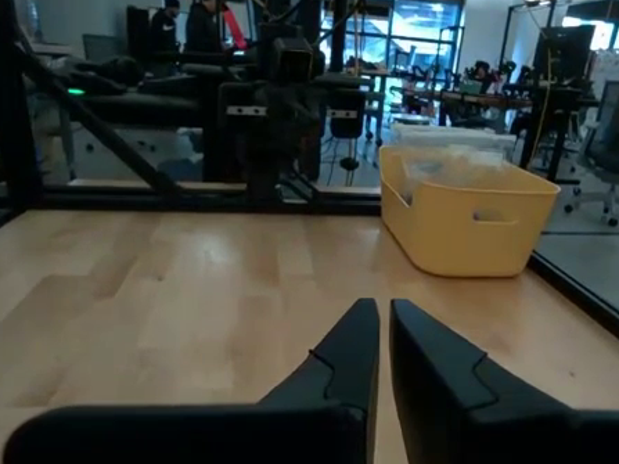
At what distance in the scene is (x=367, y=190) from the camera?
856mm

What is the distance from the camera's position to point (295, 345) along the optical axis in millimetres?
407

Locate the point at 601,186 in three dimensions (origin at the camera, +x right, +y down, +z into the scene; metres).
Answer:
(2.606, -0.409, 3.817)

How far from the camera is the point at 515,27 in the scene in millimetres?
4774

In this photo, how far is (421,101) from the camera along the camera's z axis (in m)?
4.76

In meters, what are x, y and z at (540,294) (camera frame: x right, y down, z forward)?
(0.278, 0.075, 0.518)

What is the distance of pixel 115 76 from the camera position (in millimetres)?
1281

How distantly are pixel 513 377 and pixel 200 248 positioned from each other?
56.3cm

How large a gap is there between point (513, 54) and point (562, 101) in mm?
1316

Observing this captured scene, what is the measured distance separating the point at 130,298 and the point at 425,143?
491mm

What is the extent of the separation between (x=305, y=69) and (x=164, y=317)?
34.9 cm

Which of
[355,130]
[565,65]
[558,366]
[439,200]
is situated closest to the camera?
[558,366]

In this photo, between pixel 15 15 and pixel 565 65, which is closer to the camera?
pixel 15 15

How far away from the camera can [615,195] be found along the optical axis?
3.52 meters

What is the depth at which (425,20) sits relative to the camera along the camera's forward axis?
4797mm

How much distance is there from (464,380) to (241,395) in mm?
307

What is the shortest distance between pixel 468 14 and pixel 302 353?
17.412 feet

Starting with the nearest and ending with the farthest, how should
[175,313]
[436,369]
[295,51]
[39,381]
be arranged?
[436,369] → [39,381] → [175,313] → [295,51]

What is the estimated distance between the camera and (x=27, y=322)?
0.43 metres

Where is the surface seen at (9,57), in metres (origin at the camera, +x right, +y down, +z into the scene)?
(-0.410, -0.238, 0.639)

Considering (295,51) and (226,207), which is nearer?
(295,51)

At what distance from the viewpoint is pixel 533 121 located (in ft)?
12.98

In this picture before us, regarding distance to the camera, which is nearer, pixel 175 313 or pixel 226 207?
pixel 175 313
